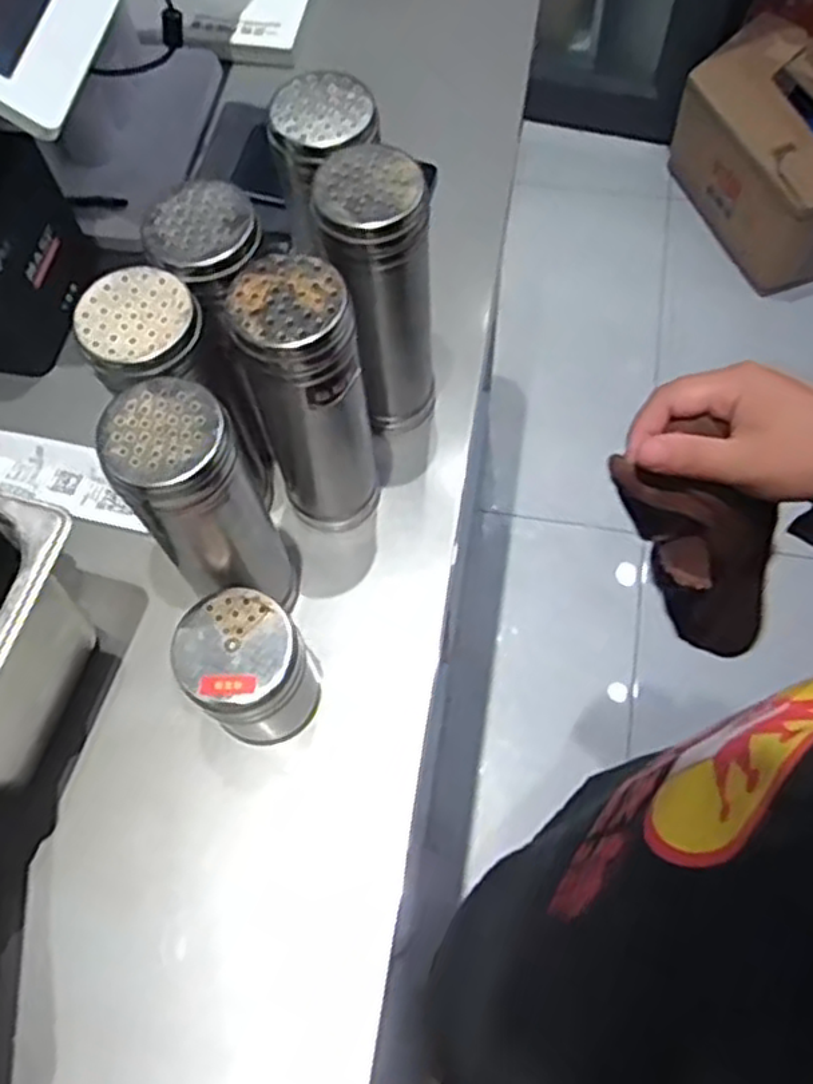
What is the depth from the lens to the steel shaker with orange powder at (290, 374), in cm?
51.6
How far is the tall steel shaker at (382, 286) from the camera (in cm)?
54.6
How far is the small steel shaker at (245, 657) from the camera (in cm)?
50.4
